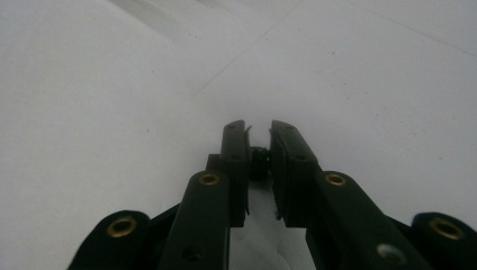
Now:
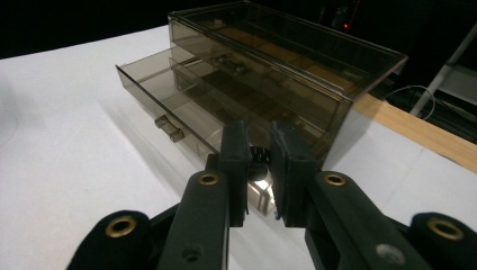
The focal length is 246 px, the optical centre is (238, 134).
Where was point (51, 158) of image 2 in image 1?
out of view
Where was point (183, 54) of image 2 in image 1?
out of view
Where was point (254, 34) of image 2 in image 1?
out of view
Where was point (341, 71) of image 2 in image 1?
out of view
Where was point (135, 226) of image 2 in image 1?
on the gripper
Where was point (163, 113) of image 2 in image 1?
out of view
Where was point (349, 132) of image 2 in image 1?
out of view
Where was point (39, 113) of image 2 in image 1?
out of view
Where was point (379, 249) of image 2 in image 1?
on the gripper
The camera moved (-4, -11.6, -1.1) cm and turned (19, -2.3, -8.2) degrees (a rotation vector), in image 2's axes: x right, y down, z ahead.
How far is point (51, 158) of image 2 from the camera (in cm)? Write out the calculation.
In image 1: out of view, so can't triangulate
Estimated depth ≈ 24.5 cm
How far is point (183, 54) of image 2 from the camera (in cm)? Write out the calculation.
In image 1: out of view, so can't triangulate
Estimated depth ≈ 29.0 cm
